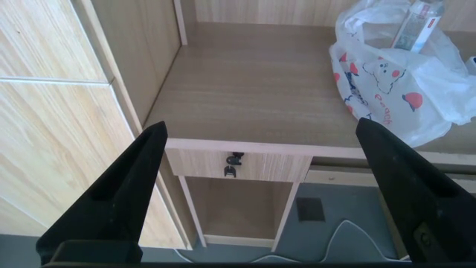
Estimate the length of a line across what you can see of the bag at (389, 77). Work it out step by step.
Real size ≈ 23.8 cm
Opposite edges: (347, 107), (448, 38)
Apparent size = √((448 − 347)² + (107 − 38)²) = 122 px
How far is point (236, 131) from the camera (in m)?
0.440
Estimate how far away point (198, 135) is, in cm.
43.2
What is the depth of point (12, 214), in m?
0.726
